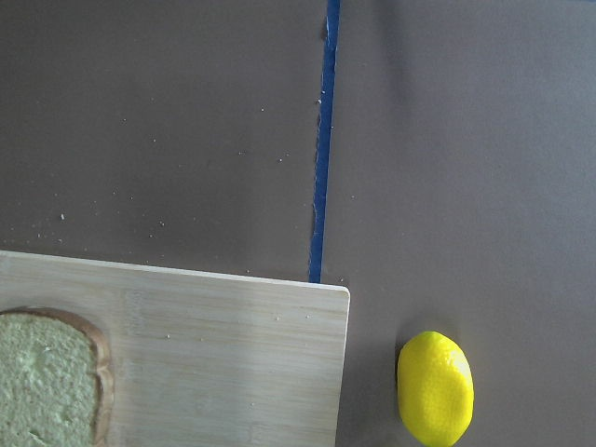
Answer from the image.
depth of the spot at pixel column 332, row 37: 0.345m
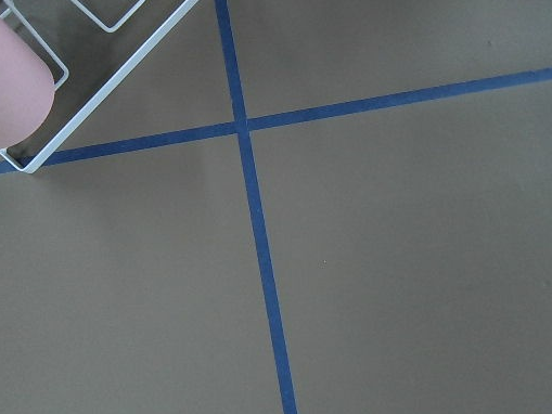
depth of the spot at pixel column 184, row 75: 0.398m
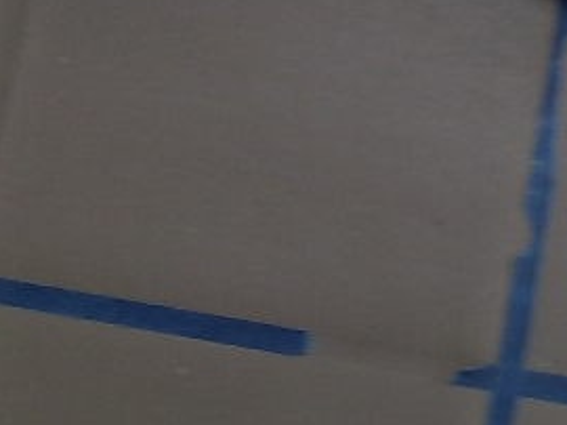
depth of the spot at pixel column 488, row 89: 0.373m
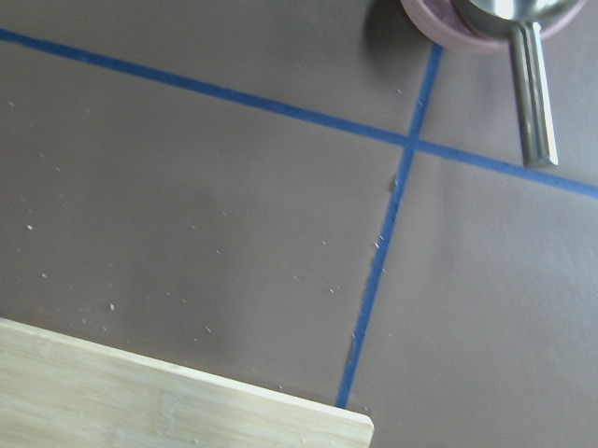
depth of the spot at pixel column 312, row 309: 0.374m
